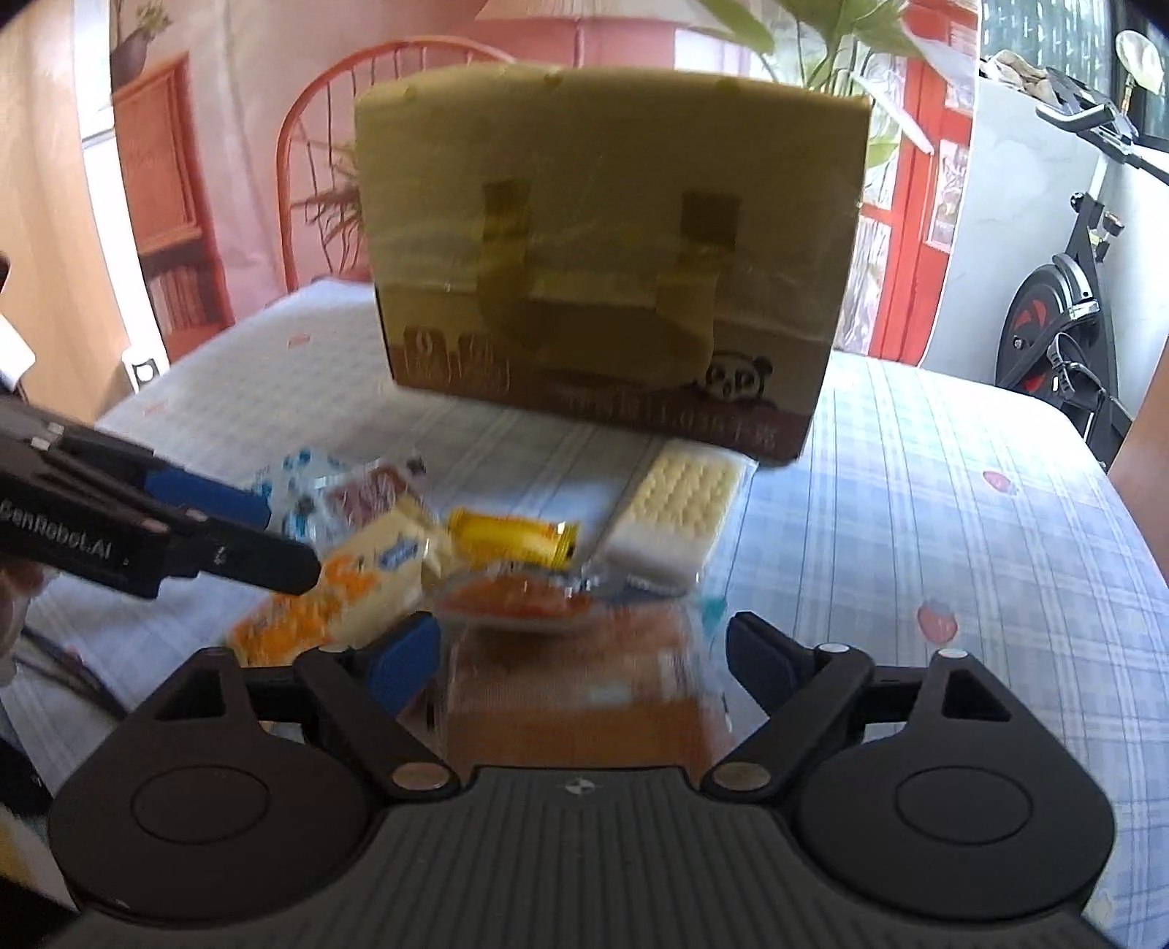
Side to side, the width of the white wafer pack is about 0.05 m.
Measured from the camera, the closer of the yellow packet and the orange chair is the yellow packet.
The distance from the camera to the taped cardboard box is 0.27 m.
